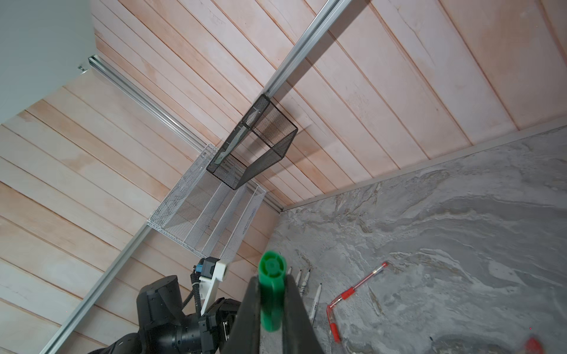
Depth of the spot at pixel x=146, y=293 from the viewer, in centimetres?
around 35.1 centimetres
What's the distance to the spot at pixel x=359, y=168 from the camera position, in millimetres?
around 598 millimetres
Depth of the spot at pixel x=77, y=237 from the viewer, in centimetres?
around 60.8 centimetres
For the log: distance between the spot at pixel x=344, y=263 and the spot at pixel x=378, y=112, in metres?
around 0.344 metres
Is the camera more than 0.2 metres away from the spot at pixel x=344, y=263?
yes
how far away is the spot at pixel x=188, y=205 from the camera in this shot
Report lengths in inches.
around 31.0 inches
